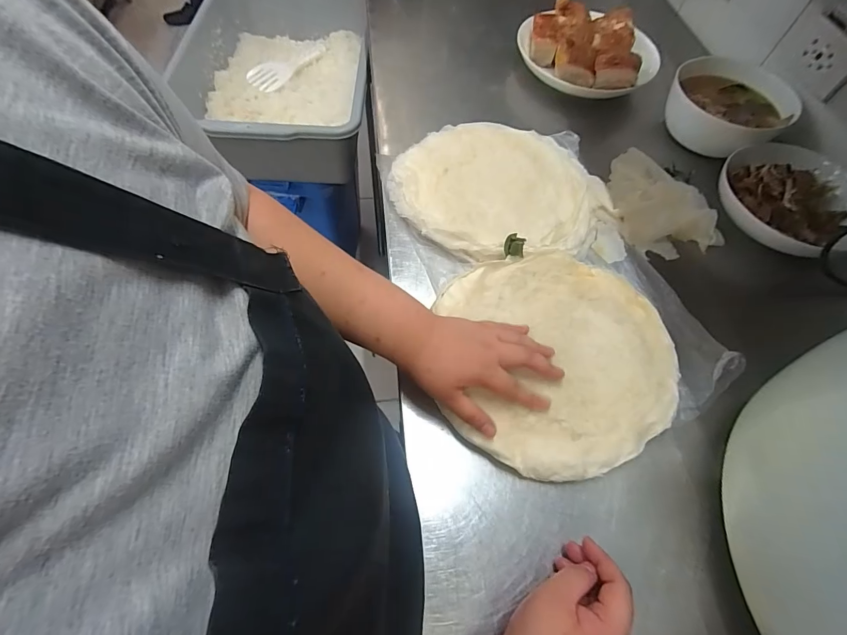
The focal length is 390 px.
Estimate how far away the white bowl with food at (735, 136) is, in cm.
64.3
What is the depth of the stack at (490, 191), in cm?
57.1
